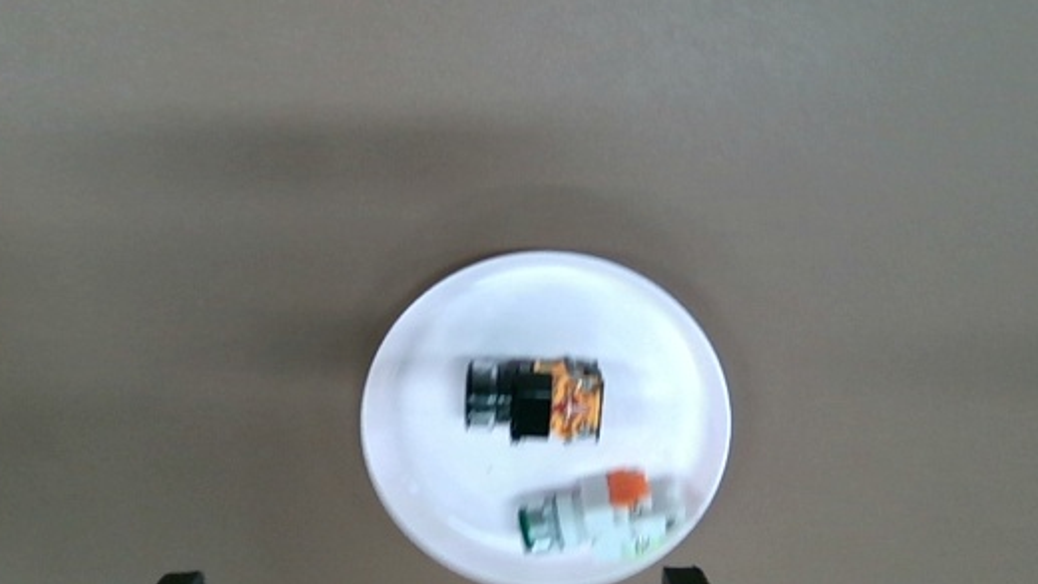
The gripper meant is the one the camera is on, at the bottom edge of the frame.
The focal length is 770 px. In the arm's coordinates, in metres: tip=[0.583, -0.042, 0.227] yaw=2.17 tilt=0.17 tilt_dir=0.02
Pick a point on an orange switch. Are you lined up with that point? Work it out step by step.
Orange switch: pixel (534, 399)
Going straight down, the gripper lands at: (500, 305)
Gap right in the picture ≈ 0.018 m
Gap up in the picture ≈ -0.040 m
Picture right, in the arm's axes = (cos(yaw), sin(yaw)) = (cos(2.17), sin(2.17)) = (-0.564, 0.826)
Picture up, in the arm's axes = (-sin(yaw), cos(yaw)) = (-0.826, -0.564)
Move = gap right × picture right + gap up × picture up = 0.018 × (-0.564, 0.826) + (-0.040) × (-0.826, -0.564) = (0.023, 0.037) m
New position = tip + move = (0.583, -0.042) + (0.023, 0.037) = (0.606, -0.005) m
Length of the move = √(0.023² + 0.037²) = 0.044 m
Lined up (within 0.02 m)? 0.044 ≥ 0.02, so no
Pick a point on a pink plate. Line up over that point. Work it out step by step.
Pink plate: pixel (441, 499)
Going straight down, the gripper lands at: (500, 305)
Gap right in the picture ≈ -0.033 m
Gap up in the picture ≈ -0.108 m
Picture right, in the arm's axes = (cos(yaw), sin(yaw)) = (cos(2.17), sin(2.17)) = (-0.564, 0.826)
Picture up, in the arm's axes = (-sin(yaw), cos(yaw)) = (-0.826, -0.564)
Move = gap right × picture right + gap up × picture up = -0.033 × (-0.564, 0.826) + (-0.108) × (-0.826, -0.564) = (0.108, 0.034) m
New position = tip + move = (0.583, -0.042) + (0.108, 0.034) = (0.691, -0.008) m
Length of the move = √(0.108² + 0.034²) = 0.113 m
Lined up already (within 0.02 m)? 0.113 ≥ 0.02, so no
